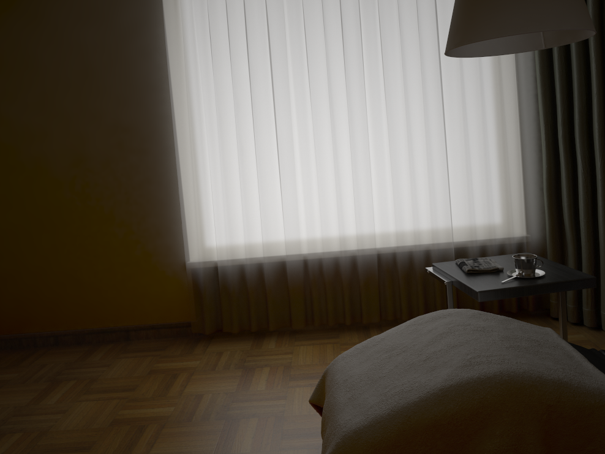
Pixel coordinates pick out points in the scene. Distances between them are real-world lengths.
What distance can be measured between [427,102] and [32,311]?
2.79 metres

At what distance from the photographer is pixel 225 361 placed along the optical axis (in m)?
3.04

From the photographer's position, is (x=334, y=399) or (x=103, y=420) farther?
(x=103, y=420)

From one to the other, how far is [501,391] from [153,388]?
1880 millimetres

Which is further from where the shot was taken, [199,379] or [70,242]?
[70,242]

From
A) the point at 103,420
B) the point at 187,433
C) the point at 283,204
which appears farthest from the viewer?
the point at 283,204

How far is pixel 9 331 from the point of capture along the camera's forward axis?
11.6ft

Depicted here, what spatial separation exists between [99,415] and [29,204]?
5.01 feet

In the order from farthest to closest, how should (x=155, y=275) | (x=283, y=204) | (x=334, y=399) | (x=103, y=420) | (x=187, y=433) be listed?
1. (x=155, y=275)
2. (x=283, y=204)
3. (x=103, y=420)
4. (x=187, y=433)
5. (x=334, y=399)

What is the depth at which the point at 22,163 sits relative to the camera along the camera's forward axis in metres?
3.36

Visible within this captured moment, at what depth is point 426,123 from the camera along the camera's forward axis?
10.2 ft

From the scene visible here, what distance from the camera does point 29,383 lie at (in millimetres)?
2993

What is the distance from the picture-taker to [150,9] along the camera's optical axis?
10.4 feet

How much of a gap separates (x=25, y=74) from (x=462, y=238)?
286cm

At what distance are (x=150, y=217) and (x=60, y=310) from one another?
0.84 m

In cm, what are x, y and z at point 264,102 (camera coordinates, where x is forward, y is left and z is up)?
(317, 22, 74)

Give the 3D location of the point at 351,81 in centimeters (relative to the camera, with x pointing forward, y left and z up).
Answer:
(311, -29, 85)

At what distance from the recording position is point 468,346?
1.66m

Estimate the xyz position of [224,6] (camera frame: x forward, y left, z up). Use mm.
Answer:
(3088, 461, 1298)

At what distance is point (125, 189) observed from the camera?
11.0ft

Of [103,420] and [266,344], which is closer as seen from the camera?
[103,420]

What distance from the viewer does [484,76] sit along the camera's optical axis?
3.09 metres

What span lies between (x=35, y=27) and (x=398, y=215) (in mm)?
2497
